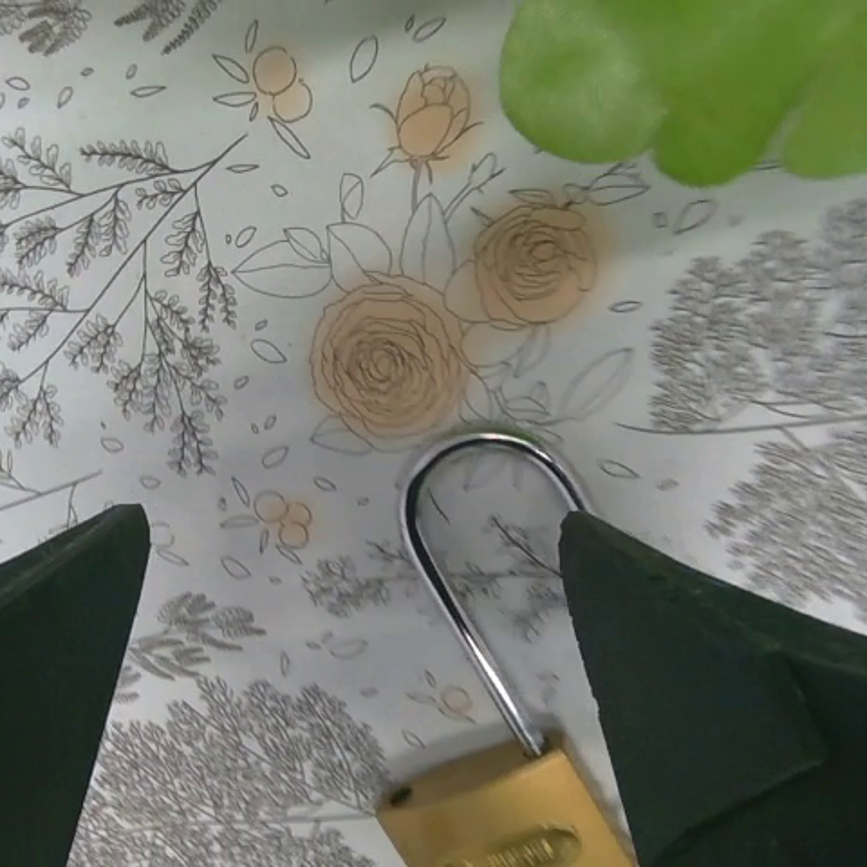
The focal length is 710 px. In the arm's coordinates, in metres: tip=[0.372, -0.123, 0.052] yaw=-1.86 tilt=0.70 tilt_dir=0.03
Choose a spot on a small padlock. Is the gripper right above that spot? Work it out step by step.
Small padlock: at (510, 804)
Going straight down, the gripper lands at: (386, 483)
Error right in the image ≈ 0.036 m
Error up in the image ≈ -0.078 m
Image right, in the arm's axes = (cos(yaw), sin(yaw)) = (cos(-1.86), sin(-1.86)) = (-0.285, -0.958)
Image up, in the arm's axes = (-sin(yaw), cos(yaw)) = (0.958, -0.285)
Move = error right × image right + error up × image up = 0.036 × (-0.285, -0.958) + (-0.078) × (0.958, -0.285) = (-0.085, -0.012) m
Goal = tip + move = (0.372, -0.123) + (-0.085, -0.012) = (0.287, -0.135) m
Length of the move = √((-0.085)² + (-0.012)²) = 0.086 m
Lined up (within 0.02 m)? 0.086 ≥ 0.02, so no
